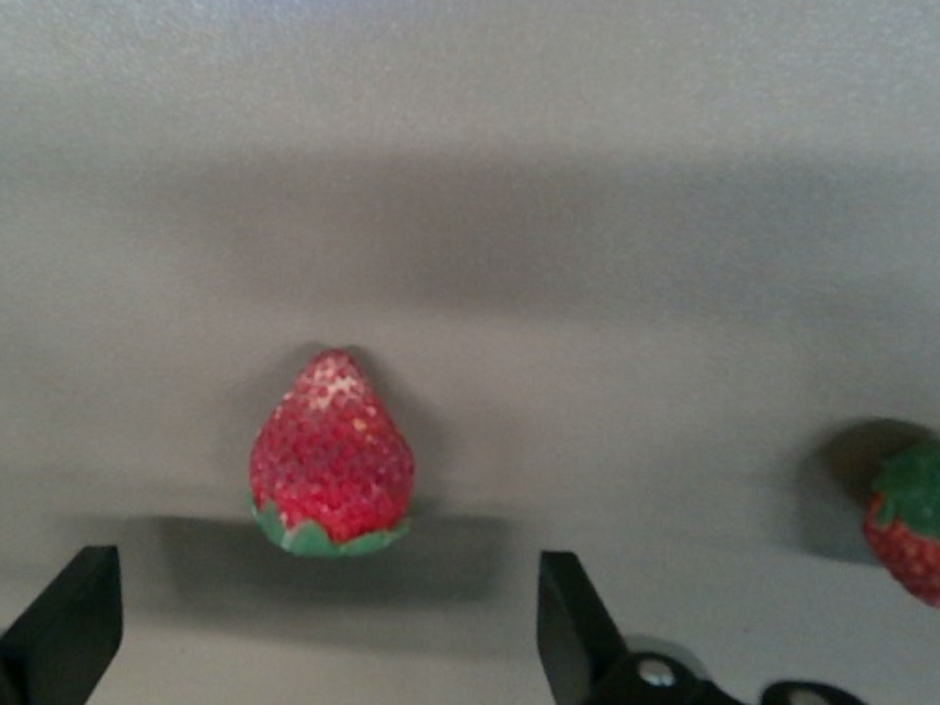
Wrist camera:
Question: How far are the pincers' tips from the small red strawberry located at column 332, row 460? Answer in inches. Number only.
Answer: 1.8

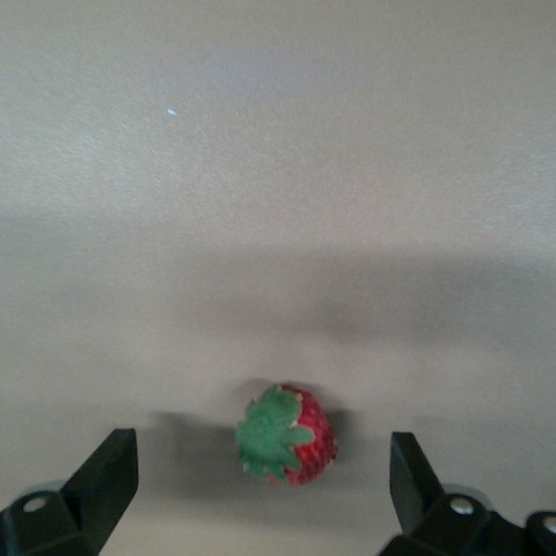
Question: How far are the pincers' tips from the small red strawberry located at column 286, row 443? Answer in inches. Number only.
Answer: 0.7

